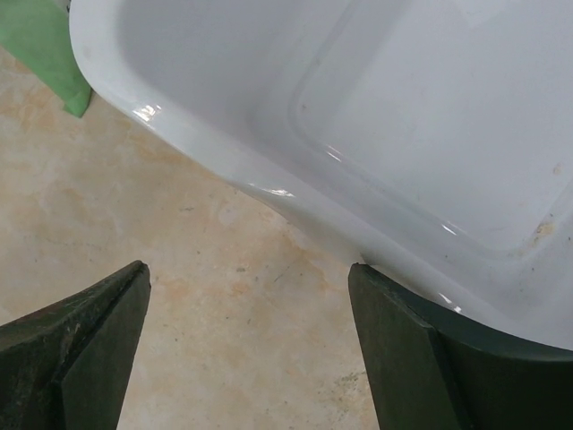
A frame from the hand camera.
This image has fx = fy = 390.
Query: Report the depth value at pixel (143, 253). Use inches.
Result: 11.5 inches.
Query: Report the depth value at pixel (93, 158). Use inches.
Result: 11.8 inches.
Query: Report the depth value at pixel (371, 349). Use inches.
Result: 5.0 inches.
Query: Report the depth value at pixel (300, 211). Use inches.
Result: 5.4 inches.
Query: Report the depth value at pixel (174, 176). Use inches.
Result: 11.6 inches.
